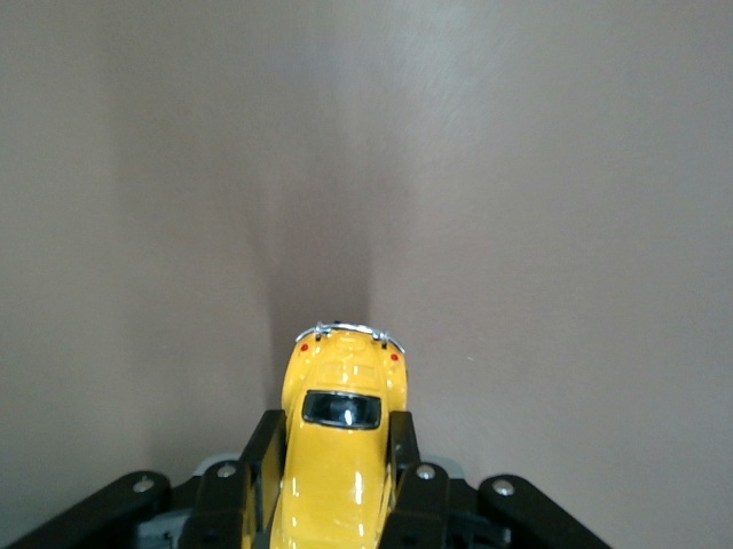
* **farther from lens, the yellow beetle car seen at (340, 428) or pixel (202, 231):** pixel (202, 231)
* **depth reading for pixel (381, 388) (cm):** 15.4
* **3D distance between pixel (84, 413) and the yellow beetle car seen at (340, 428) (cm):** 16.4
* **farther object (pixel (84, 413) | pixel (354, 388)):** pixel (84, 413)
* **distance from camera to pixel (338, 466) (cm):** 14.3
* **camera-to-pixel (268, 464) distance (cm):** 13.3
